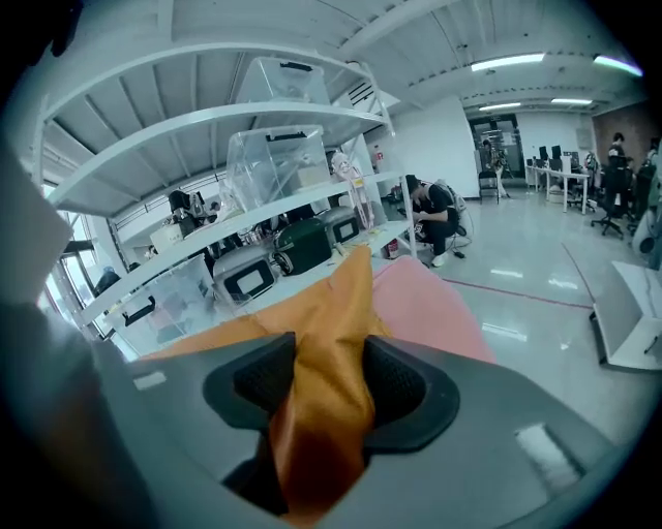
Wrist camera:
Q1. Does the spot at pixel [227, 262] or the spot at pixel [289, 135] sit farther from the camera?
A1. spot at pixel [227, 262]

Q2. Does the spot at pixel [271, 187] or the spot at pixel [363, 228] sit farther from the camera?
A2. spot at pixel [363, 228]

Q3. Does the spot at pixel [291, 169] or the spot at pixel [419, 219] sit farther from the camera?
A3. spot at pixel [419, 219]

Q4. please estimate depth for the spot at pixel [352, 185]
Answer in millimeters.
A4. 755

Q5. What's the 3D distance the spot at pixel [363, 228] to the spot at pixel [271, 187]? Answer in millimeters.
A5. 822

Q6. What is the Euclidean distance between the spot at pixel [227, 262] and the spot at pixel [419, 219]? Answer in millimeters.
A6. 1652

